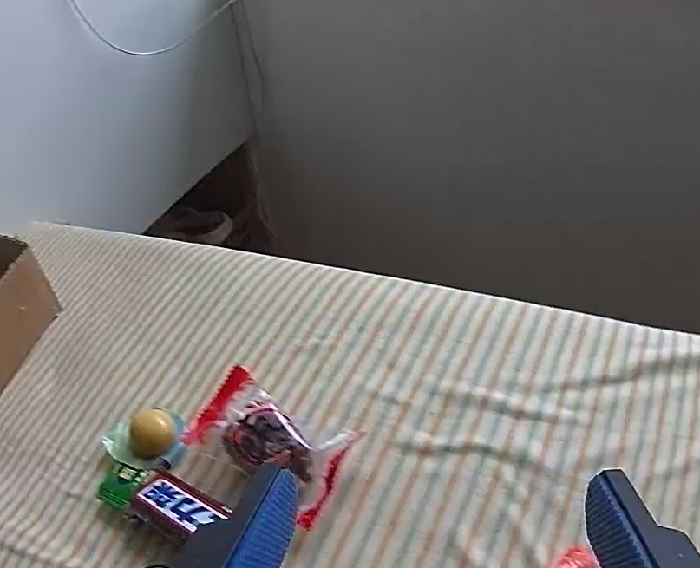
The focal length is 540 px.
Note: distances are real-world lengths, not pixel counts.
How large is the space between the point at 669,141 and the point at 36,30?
0.749 meters

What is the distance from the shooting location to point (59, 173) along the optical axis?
556mm

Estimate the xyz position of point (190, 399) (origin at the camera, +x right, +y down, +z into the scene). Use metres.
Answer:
(-0.096, 0.065, 0.301)

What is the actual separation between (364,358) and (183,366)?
0.115m

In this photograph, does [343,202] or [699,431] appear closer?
[699,431]

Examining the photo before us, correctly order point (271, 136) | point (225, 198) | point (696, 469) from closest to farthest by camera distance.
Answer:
point (696, 469) → point (271, 136) → point (225, 198)

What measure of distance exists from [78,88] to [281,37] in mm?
315

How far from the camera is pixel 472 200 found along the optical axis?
758mm

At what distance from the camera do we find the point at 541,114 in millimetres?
624

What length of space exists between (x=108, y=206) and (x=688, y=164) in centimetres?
73.6

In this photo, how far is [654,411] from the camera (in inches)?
9.53

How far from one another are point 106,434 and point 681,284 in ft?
2.426

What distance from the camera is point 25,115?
492mm

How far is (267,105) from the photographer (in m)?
0.828

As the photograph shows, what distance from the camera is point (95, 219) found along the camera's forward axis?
24.64 inches

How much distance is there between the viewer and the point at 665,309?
0.708 m

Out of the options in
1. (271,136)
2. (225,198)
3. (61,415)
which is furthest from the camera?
(225,198)

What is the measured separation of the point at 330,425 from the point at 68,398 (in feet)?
0.605

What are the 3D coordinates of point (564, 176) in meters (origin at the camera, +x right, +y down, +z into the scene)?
(0.280, -0.149, 0.663)

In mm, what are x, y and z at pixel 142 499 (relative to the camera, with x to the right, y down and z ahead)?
(-105, 101, 233)

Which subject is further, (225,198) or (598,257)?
(225,198)

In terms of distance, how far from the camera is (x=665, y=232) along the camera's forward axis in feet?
2.084

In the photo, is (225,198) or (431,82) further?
(225,198)
